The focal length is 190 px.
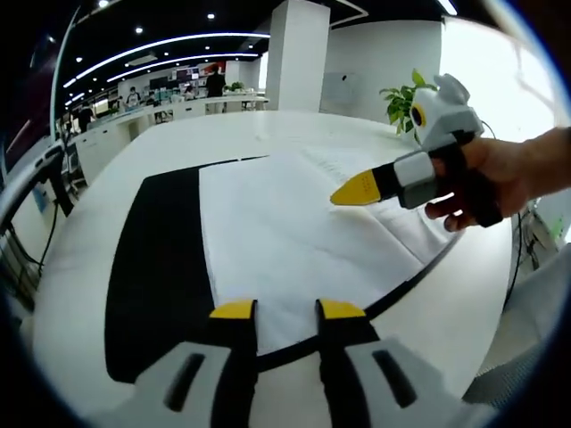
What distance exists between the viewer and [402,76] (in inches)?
67.69

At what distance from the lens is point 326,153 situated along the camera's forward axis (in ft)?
1.183

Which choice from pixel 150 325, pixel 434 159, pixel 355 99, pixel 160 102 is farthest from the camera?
pixel 160 102

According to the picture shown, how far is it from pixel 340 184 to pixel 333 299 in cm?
17.7

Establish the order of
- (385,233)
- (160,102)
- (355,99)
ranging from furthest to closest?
(160,102), (355,99), (385,233)

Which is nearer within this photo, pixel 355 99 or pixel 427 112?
pixel 427 112

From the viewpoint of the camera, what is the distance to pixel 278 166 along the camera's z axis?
0.990ft

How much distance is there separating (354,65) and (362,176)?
11.422ft

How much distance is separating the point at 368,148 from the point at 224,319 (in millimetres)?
548

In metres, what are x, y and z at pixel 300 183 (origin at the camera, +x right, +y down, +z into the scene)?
(0.018, -0.043, 0.258)

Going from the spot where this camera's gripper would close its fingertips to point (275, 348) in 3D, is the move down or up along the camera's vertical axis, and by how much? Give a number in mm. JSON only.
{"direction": "down", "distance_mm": 27}

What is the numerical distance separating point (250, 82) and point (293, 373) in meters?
7.434

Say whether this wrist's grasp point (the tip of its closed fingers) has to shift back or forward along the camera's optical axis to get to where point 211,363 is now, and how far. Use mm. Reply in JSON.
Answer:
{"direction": "back", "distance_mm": 71}

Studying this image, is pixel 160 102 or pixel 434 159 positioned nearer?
pixel 434 159

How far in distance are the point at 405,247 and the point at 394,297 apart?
60 mm

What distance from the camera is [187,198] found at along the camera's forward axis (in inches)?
8.77

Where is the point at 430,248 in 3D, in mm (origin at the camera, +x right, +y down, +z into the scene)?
(163, 39, 166)

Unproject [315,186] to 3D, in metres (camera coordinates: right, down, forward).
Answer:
(0.038, -0.037, 0.252)

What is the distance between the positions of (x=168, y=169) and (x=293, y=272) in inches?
11.78

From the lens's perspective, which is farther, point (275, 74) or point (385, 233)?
point (275, 74)

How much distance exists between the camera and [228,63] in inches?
189.41

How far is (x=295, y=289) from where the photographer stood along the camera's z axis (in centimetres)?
13.4

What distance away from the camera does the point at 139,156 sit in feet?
1.169

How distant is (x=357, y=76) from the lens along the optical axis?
92.39 inches

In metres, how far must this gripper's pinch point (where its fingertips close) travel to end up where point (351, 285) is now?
0.052

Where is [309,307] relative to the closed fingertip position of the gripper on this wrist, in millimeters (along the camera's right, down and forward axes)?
(12, 8, 7)

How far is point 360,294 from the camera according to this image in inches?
5.11
